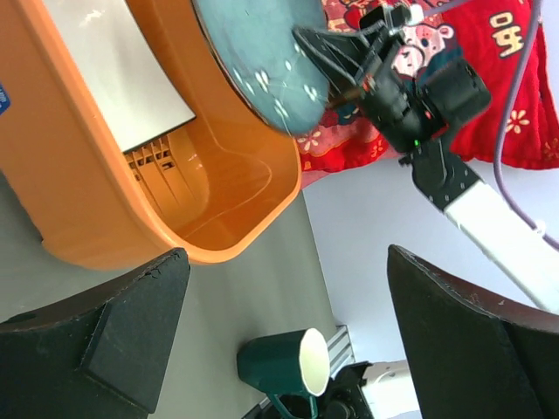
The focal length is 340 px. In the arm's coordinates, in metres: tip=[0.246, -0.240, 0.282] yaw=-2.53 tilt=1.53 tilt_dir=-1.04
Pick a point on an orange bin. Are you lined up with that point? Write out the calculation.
Orange bin: pixel (203, 188)
Going straight down, the gripper lands at: (3, 335)
Error right in the image ≈ 0.141 m
Error up in the image ≈ 0.229 m
Image right, in the arm's axes = (cos(yaw), sin(yaw)) = (cos(-2.53), sin(-2.53)) = (-0.819, -0.574)
Image up, in the arm's axes = (-sin(yaw), cos(yaw)) = (0.574, -0.819)
Move = error right * image right + error up * image up = 0.141 * (-0.819, -0.574) + 0.229 * (0.574, -0.819) = (0.016, -0.268) m
New position = tip + move = (0.246, -0.240) + (0.016, -0.268) = (0.262, -0.508) m
Length of the move = sqrt(0.016^2 + (-0.268)^2) = 0.268 m
Lined up (within 0.02 m)? 0.268 >= 0.02, so no
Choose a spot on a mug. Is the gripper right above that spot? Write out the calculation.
Mug: pixel (284, 364)
Going straight down, the gripper lands at: (3, 335)
Error right in the image ≈ 0.283 m
Error up in the image ≈ 0.017 m, ignoring height (the point only appears below the landing spot because of the viewpoint)
Image right, in the arm's axes = (cos(yaw), sin(yaw)) = (cos(-2.53), sin(-2.53)) = (-0.819, -0.574)
Image up, in the arm's axes = (-sin(yaw), cos(yaw)) = (0.574, -0.819)
Move = error right * image right + error up * image up = 0.283 * (-0.819, -0.574) + 0.017 * (0.574, -0.819) = (-0.222, -0.176) m
New position = tip + move = (0.246, -0.240) + (-0.222, -0.176) = (0.024, -0.416) m
Length of the move = sqrt((-0.222)^2 + (-0.176)^2) = 0.283 m
Lined up (within 0.02 m)? 0.283 >= 0.02, so no
